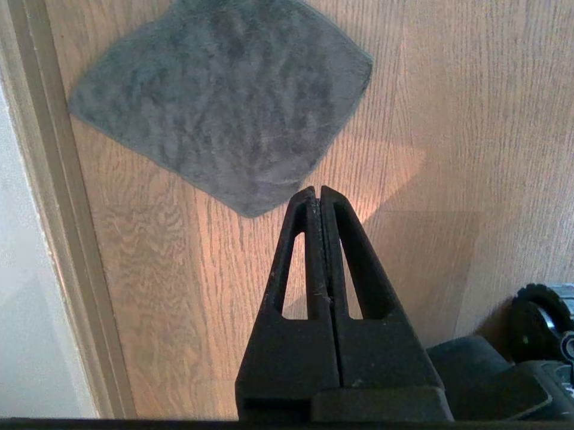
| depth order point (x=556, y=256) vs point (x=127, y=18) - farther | point (x=556, y=256) |
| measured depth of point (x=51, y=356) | 0.445m |
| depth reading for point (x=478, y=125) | 0.451m |
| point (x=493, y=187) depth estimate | 0.481m |
